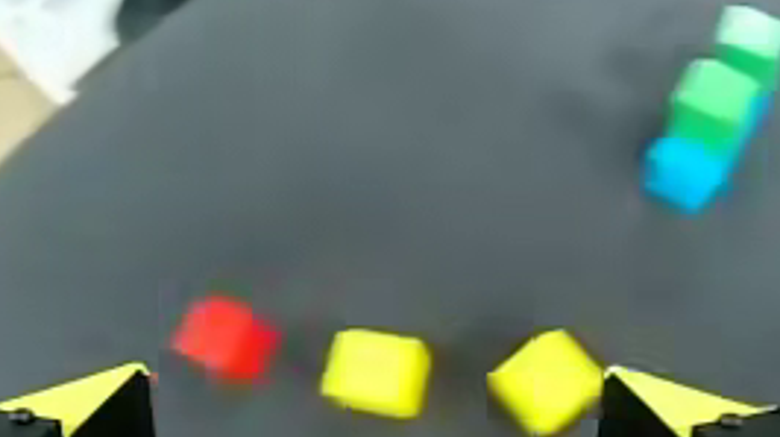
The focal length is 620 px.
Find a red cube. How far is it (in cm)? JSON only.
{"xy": [224, 341], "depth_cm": 27.4}
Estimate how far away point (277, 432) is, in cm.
27.2
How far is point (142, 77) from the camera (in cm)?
44.5
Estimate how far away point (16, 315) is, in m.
0.35
